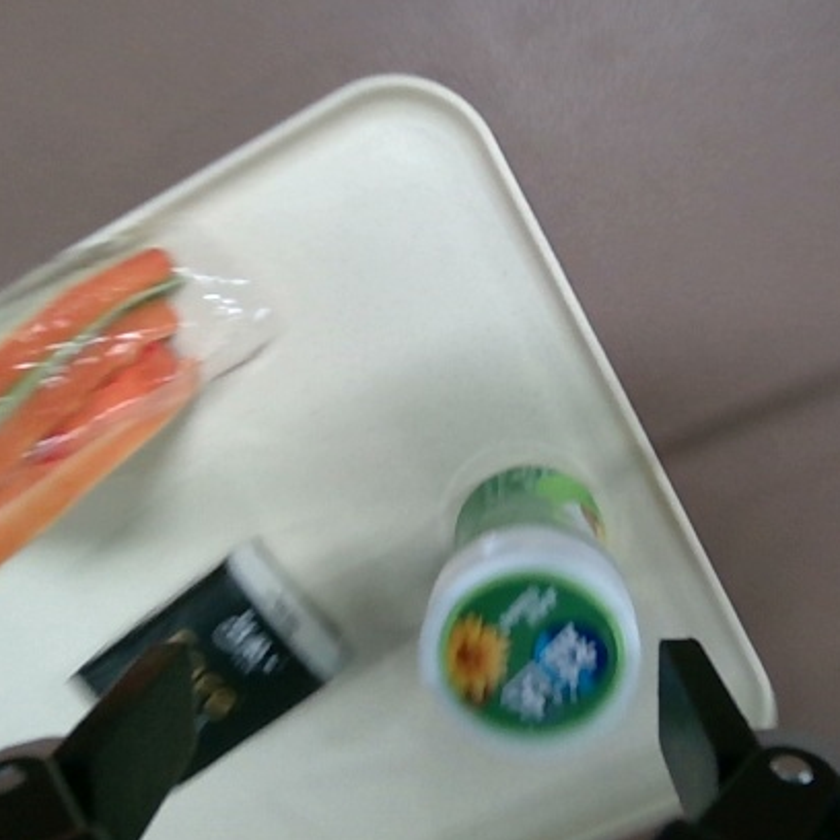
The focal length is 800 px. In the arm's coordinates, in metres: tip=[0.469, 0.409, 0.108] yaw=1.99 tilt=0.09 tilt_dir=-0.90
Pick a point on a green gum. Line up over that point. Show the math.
Green gum: at (528, 628)
Spot straight below the gripper: (458, 569)
Offset right in the picture: about 0.017 m
Offset up in the picture: about -0.013 m
Picture right, in the arm's axes = (cos(yaw), sin(yaw)) = (cos(1.99), sin(1.99)) = (-0.407, 0.913)
Picture up, in the arm's axes = (-sin(yaw), cos(yaw)) = (-0.913, -0.407)
Move = offset right * picture right + offset up * picture up = 0.017 * (-0.407, 0.913) + (-0.013) * (-0.913, -0.407) = (0.005, 0.021) m
Target = tip + move = (0.469, 0.409) + (0.005, 0.021) = (0.474, 0.430) m
Length of the move = sqrt(0.005^2 + 0.021^2) = 0.022 m
Lined up to begin with (within 0.02 m)? 0.022 >= 0.02, so no
